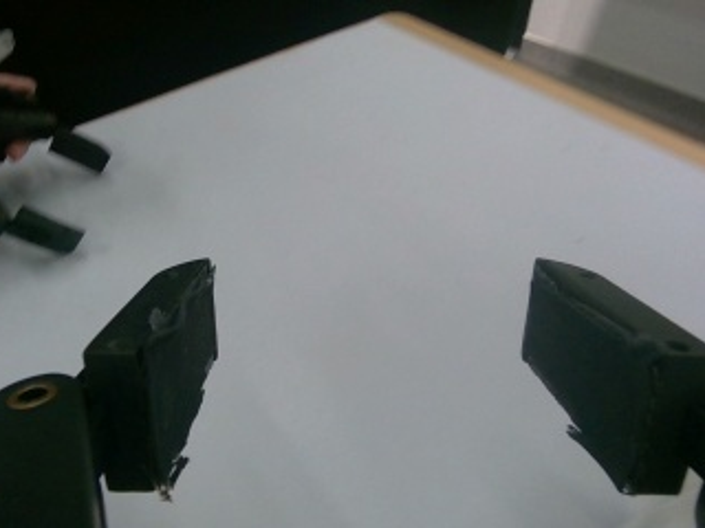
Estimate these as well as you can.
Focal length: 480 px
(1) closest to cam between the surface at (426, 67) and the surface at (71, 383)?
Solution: Closer: the surface at (71, 383)
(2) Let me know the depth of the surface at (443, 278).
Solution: It's about 0.299 meters away.
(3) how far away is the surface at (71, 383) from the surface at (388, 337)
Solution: My estimate is 0.218 meters.
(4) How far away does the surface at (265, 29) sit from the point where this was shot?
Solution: I'd say 1.263 meters.
